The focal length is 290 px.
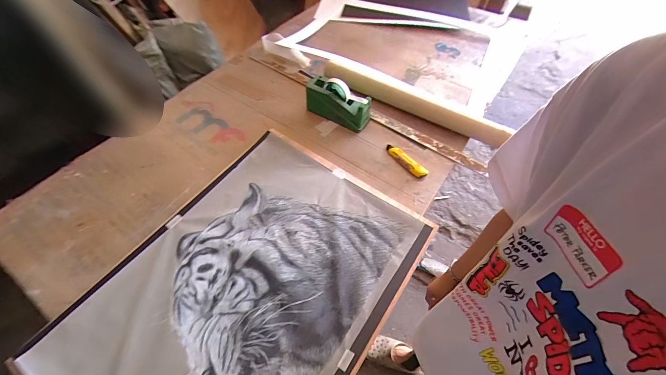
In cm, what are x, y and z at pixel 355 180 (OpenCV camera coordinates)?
(6.2, -2.0, 81.1)

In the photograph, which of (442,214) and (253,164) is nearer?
(253,164)

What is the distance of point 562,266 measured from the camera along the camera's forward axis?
257 millimetres

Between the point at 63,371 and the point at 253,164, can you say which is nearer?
the point at 63,371

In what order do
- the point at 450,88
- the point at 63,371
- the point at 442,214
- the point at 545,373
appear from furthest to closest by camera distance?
the point at 442,214 → the point at 450,88 → the point at 63,371 → the point at 545,373

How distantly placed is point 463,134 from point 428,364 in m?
0.675

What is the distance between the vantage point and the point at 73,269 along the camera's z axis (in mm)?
666

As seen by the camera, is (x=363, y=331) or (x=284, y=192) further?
(x=284, y=192)

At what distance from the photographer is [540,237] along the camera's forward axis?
0.278 metres

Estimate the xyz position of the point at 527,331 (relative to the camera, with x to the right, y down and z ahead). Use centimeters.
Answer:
(21.1, 15.6, 31.5)

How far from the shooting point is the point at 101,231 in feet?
2.378

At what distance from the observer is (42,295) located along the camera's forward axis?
25.02 inches

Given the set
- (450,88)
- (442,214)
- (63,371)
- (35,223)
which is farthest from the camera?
(442,214)

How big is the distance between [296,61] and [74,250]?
899 millimetres

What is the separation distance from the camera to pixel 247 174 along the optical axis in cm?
79.8

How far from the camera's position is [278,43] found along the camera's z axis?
1.123 metres

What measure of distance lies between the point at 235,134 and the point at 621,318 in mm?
918

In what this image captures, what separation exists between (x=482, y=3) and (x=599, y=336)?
2264 mm

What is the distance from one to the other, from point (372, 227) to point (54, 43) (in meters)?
1.709

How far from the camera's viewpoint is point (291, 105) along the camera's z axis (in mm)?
984

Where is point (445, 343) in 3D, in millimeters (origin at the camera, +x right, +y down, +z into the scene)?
(179, 246, 458)

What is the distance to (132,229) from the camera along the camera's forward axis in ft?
2.386

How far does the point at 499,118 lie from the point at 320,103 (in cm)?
170.0
